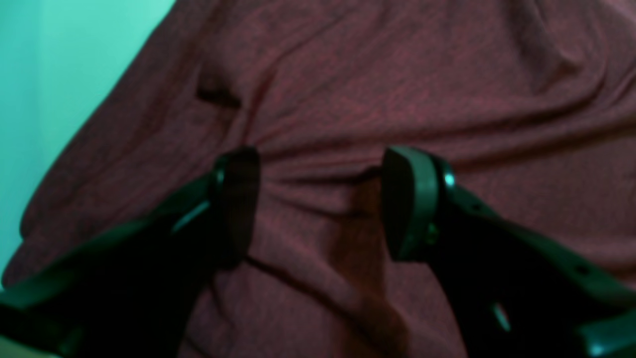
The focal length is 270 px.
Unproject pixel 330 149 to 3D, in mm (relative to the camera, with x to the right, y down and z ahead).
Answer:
(3, -16, 133)

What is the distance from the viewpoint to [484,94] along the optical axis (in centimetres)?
15.0

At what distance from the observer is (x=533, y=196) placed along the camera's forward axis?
148 mm

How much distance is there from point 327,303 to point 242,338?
0.128 feet

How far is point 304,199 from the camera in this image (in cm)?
12.9

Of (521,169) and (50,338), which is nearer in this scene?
(50,338)

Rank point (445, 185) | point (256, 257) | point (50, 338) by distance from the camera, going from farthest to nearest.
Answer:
1. point (256, 257)
2. point (445, 185)
3. point (50, 338)

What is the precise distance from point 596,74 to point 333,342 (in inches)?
8.20

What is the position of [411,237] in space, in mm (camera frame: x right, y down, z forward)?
(27, 17, 83)

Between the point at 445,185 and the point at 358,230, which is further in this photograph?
the point at 358,230

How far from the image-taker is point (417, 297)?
131 millimetres

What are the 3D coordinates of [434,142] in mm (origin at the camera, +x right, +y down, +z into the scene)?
(58, -20, 141)

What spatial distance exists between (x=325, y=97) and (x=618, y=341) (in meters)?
0.126

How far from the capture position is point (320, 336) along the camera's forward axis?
0.397ft

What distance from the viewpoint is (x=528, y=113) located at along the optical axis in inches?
5.74

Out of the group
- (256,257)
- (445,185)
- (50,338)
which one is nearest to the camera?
(50,338)

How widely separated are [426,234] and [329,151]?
0.066 metres

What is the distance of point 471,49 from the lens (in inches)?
6.00

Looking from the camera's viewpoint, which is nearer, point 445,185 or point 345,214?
point 445,185

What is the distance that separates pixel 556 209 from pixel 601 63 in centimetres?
9.3

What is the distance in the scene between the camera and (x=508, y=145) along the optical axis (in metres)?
0.144

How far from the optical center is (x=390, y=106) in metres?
0.140

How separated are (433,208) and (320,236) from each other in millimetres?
66
